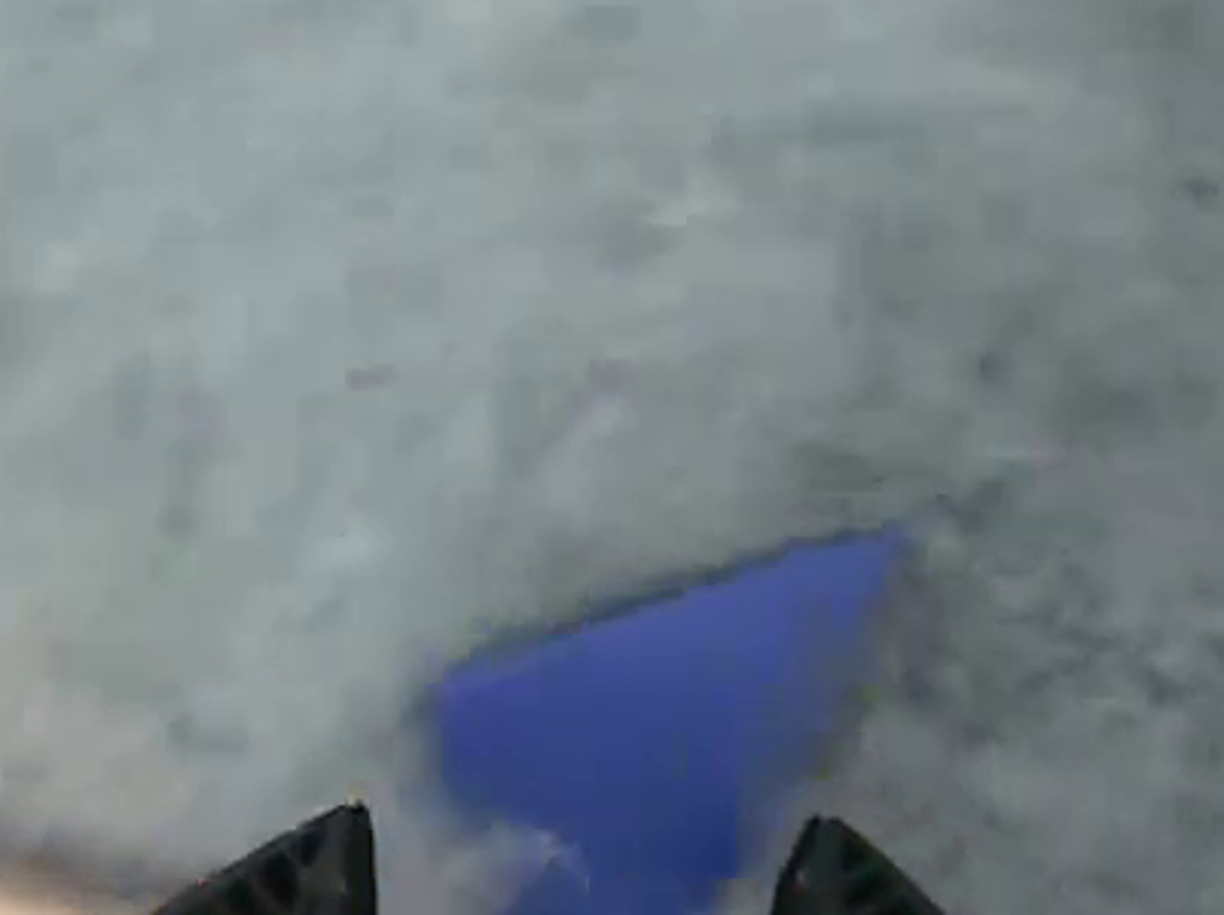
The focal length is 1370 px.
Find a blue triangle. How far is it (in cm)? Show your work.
Position in the image: (673, 709)
Edge pixels: (442, 682), (753, 856)
Apparent size = sqrt((753 - 442)^2 + (856 - 682)^2) = 356 px
Actual size: about 3.6 cm
Distance from the camera = focal length * actual size / apparent size = 1370 * 3.6 / 356 = 13.9 cm
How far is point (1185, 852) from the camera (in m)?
0.139
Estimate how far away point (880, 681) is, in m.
0.140
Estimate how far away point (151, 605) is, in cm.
14.1
